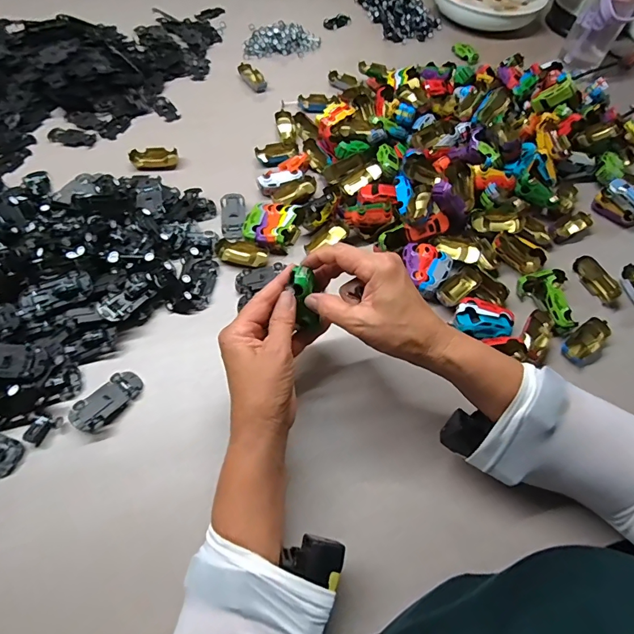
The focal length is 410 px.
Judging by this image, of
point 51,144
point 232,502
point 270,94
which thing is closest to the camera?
point 232,502

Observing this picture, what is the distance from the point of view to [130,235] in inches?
19.25

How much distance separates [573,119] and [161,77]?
66.0 centimetres

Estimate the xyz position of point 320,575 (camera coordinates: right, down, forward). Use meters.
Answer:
(0.004, 0.182, 0.310)

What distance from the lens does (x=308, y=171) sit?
0.581 metres

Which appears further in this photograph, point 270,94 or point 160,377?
point 270,94

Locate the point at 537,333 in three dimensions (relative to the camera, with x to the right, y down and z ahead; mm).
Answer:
(254, 18, 457)

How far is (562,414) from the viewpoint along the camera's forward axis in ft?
1.062

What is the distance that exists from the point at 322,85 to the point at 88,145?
15.10 inches

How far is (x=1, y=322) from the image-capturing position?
1.347 feet

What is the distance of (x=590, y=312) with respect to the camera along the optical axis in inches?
19.22

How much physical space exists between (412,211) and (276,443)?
1.085ft

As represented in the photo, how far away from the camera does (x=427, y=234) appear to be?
1.659ft

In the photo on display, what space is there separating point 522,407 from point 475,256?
0.228 m

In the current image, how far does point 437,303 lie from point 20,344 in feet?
1.432

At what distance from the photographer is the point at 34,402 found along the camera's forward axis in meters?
0.398

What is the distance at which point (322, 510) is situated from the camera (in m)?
0.372

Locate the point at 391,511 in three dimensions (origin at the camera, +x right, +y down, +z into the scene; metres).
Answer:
(0.068, 0.172, 0.378)

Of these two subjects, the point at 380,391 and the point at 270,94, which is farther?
the point at 270,94

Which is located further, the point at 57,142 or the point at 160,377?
the point at 57,142

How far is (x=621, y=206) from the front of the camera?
0.534m

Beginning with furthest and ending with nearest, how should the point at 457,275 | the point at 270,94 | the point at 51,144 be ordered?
the point at 270,94, the point at 51,144, the point at 457,275

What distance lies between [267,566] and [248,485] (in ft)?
0.171
